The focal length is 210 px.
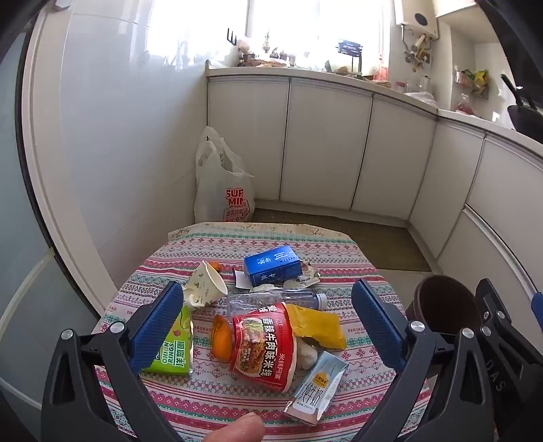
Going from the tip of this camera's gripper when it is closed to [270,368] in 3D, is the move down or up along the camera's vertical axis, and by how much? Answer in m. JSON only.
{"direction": "down", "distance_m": 0.151}

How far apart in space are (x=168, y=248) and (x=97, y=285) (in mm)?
244

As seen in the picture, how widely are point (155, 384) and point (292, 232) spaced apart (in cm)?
49.7

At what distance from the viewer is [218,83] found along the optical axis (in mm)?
814

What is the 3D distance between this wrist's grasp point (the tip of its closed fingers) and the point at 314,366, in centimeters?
21.8

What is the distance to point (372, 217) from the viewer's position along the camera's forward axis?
1.106m

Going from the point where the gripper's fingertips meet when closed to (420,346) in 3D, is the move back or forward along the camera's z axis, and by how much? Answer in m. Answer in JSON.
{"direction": "back", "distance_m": 0.082}

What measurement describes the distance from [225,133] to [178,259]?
0.716m

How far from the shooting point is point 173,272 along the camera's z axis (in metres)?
0.429

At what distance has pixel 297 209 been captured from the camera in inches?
45.46

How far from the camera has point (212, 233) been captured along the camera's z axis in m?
0.564

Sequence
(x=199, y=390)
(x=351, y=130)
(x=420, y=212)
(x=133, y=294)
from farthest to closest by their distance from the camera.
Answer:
1. (x=420, y=212)
2. (x=351, y=130)
3. (x=133, y=294)
4. (x=199, y=390)

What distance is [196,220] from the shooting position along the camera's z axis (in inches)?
36.88

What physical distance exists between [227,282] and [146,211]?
39.8cm

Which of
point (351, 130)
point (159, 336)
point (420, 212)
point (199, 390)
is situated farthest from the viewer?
point (420, 212)

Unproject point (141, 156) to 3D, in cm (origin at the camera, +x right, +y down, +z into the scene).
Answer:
(-38.5, -20.7, 52.8)

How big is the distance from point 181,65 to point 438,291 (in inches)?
44.76

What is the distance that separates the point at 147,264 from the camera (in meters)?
0.450

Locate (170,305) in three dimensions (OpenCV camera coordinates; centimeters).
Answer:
(-4.9, 4.0, 9.2)

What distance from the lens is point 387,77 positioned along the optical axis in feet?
3.433

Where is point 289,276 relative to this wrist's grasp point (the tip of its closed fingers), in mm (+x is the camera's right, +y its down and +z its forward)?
(45, 71, 291)

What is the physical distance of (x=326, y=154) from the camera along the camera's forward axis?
3.111ft

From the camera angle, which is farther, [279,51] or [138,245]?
[279,51]

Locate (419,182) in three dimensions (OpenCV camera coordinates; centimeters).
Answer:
(85.1, -23.5, 92.7)

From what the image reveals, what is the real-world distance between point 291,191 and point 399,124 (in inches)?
26.74

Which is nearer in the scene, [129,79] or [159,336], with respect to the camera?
[159,336]
